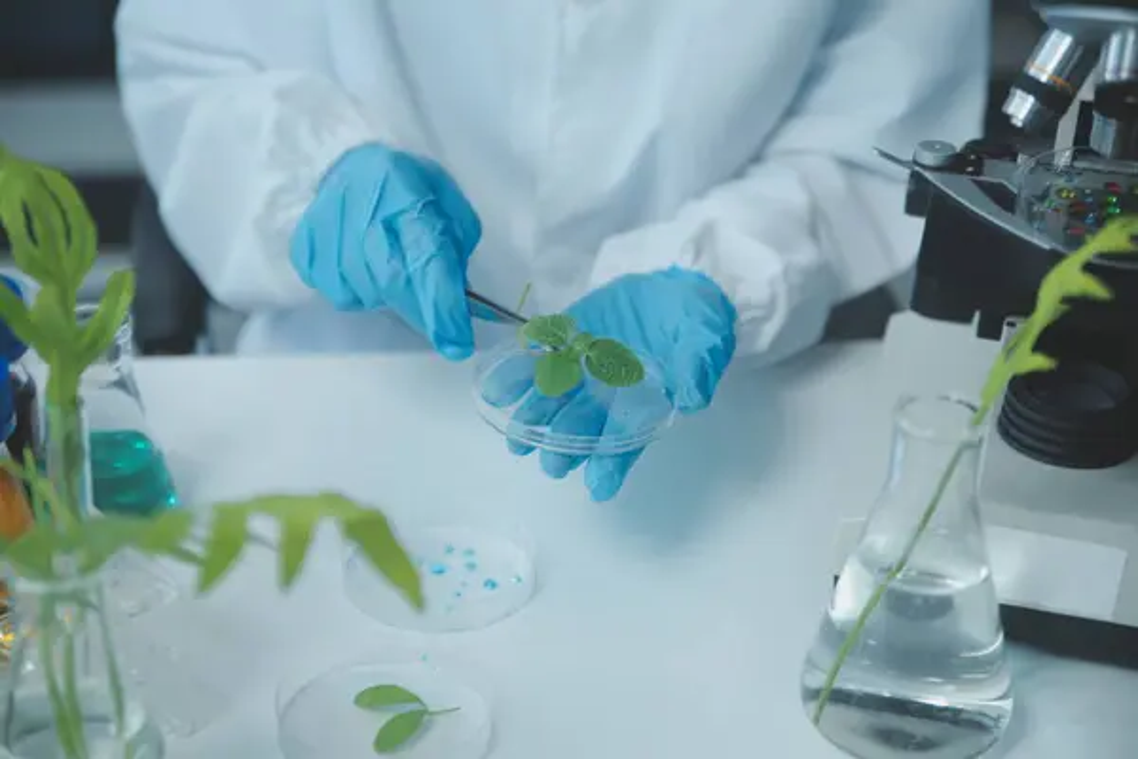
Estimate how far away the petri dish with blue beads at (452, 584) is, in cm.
76.4
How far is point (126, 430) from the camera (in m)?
0.77
